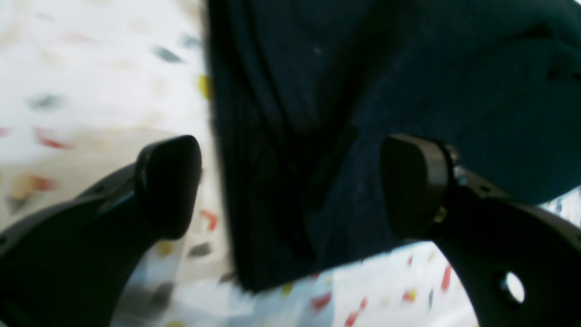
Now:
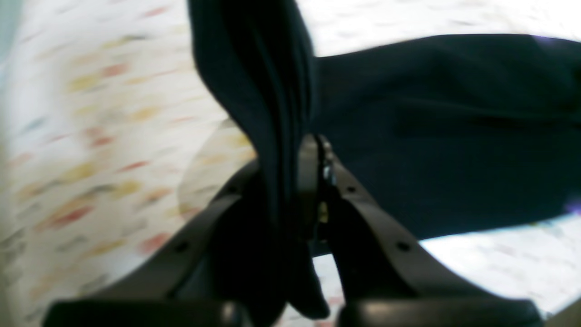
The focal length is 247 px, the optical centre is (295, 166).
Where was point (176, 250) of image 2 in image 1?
on the gripper
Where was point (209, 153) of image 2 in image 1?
[128, 123]
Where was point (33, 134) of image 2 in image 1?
out of view
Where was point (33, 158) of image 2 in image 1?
out of view
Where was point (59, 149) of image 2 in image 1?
out of view
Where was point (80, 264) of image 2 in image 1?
out of view
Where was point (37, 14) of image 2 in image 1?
out of view
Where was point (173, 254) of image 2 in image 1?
on the gripper
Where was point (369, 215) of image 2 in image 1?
on the gripper
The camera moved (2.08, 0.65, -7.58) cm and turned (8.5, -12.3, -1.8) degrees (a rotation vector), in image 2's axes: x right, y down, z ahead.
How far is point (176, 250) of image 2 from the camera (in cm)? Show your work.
Same point in image 1: it moves with the camera, so can't triangulate
Depth ~ 6.1 cm
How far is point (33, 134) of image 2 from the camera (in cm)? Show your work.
Same point in image 1: out of view, so can't triangulate
Depth ~ 18.7 cm
